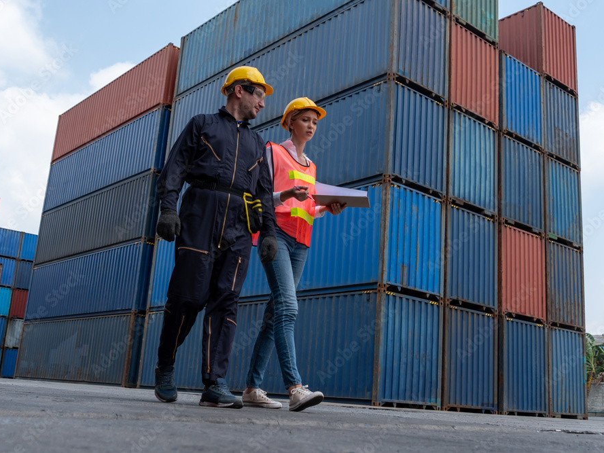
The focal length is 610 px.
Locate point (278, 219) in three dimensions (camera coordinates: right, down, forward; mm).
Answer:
(-166, -49, 4414)

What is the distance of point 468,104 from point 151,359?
9.56 metres

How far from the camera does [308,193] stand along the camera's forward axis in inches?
167

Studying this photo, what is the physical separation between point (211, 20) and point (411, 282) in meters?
10.2

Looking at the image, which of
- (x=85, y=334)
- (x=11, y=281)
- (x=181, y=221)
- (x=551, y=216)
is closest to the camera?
(x=181, y=221)

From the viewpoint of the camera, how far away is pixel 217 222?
12.4ft

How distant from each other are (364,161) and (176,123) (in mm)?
7423

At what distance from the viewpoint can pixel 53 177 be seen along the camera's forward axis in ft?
73.5

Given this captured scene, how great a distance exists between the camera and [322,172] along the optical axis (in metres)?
11.9

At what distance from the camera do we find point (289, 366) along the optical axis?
4106 millimetres

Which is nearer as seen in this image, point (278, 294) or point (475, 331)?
point (278, 294)

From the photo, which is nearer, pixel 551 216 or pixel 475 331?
pixel 475 331

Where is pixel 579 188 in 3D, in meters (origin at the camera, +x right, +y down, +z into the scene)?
(6.95, -0.95, 15.36)

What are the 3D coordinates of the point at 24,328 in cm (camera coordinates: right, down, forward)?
(-953, 350, 2109)

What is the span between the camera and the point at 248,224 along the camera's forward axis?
13.0 feet

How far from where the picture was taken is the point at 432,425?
10.8ft

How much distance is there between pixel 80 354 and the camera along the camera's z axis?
57.6ft

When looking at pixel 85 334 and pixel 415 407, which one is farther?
pixel 85 334

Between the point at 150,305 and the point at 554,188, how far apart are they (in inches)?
407

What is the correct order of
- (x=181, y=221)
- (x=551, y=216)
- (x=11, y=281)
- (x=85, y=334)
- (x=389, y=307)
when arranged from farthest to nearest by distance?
(x=11, y=281) → (x=85, y=334) → (x=551, y=216) → (x=389, y=307) → (x=181, y=221)

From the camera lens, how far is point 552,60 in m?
15.9

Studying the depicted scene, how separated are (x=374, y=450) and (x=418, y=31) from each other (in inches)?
453

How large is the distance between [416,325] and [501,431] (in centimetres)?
746
